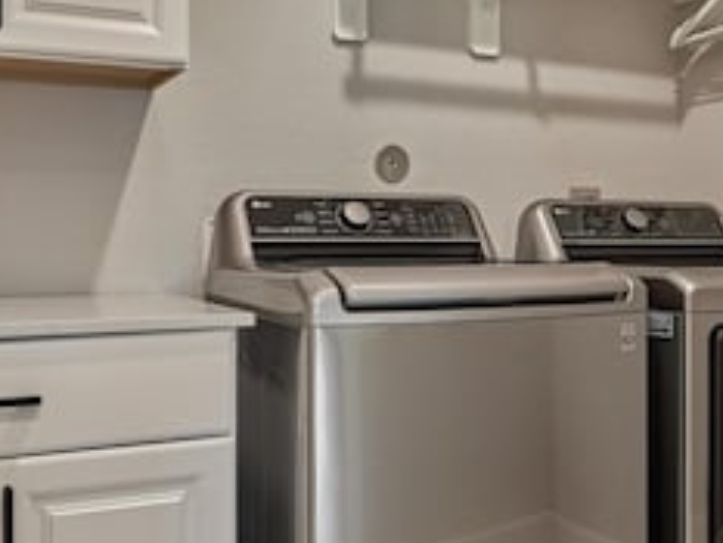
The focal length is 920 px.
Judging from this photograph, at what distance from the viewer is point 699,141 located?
2.68 meters

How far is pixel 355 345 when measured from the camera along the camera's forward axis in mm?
1522

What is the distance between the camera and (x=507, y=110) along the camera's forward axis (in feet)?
8.27

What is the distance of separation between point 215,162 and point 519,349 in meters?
0.92

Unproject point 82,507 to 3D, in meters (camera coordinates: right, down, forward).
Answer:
(-0.44, 0.37, 1.51)

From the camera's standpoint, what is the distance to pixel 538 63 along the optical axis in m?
2.56

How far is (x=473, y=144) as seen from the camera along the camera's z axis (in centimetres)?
248

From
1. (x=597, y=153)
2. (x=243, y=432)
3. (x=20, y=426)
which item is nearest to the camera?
(x=20, y=426)

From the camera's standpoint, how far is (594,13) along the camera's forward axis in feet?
8.66

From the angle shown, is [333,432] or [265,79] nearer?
[333,432]

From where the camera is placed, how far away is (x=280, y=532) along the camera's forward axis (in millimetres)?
1621

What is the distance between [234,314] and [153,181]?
2.06 feet

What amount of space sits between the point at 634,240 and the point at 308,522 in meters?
1.27

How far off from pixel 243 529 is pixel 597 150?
4.88 ft

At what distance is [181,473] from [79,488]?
162 mm

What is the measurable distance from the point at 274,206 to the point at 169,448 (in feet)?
2.27

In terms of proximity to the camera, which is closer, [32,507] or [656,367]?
[32,507]

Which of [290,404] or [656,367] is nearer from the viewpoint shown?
[290,404]

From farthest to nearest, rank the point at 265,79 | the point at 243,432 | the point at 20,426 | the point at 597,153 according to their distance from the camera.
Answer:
the point at 597,153
the point at 265,79
the point at 243,432
the point at 20,426

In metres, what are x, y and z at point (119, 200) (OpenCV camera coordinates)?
(-0.54, -0.16, 2.10)

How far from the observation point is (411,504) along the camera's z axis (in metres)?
1.56

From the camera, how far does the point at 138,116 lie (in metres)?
2.10

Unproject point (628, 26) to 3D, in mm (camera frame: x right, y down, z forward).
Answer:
(802, -735, 2690)
